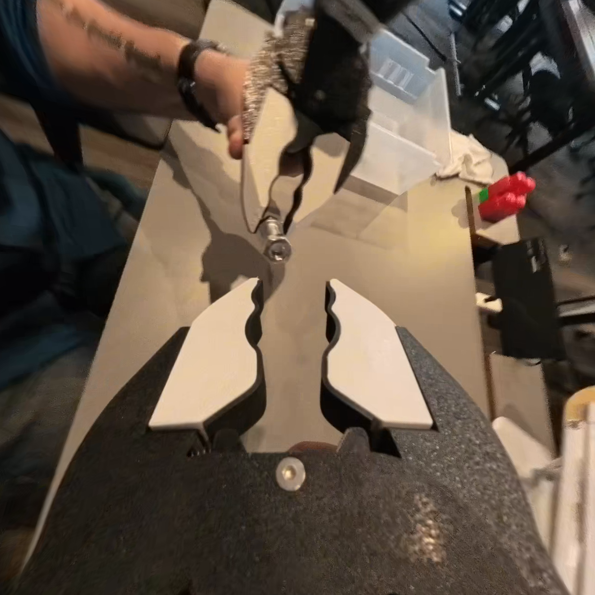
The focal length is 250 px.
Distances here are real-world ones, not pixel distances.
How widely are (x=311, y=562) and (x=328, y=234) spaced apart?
0.38m

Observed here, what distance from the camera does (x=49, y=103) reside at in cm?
31.7

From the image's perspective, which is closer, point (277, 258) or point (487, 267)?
point (277, 258)

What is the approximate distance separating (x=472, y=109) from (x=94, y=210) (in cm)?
322.1

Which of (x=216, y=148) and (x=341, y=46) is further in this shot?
(x=216, y=148)

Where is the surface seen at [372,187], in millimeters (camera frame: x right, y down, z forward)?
(136, -199, 451)

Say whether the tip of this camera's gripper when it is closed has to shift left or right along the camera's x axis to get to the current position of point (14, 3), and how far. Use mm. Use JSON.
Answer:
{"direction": "left", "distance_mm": 269}

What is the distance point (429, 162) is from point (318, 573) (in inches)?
18.41

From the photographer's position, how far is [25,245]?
0.28 m

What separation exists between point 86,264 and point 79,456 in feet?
1.51

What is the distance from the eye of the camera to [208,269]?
307 millimetres

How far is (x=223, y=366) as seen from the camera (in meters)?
0.08

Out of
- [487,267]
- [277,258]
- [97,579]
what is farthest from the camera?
[487,267]

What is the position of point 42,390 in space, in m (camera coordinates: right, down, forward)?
(-0.335, 0.122, 0.328)

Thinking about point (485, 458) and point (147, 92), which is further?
point (147, 92)

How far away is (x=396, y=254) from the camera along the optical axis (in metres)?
0.43

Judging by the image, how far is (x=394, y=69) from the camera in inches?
17.36

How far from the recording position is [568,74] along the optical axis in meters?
1.53

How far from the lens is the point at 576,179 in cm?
293.3

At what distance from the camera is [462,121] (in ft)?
7.31

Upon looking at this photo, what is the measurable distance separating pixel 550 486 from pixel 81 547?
0.68m

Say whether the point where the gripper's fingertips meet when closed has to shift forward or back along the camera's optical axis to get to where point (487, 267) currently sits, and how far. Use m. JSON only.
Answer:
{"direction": "forward", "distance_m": 0.477}

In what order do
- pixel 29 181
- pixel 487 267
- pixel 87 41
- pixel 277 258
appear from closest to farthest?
1. pixel 277 258
2. pixel 87 41
3. pixel 29 181
4. pixel 487 267

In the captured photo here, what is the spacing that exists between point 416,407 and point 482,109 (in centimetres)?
348.2

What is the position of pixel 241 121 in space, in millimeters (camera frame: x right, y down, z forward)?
(-38, -118, 168)

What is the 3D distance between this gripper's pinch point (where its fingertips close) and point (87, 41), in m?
0.34

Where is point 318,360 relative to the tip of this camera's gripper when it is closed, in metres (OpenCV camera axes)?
(0.030, 0.093, 0.189)
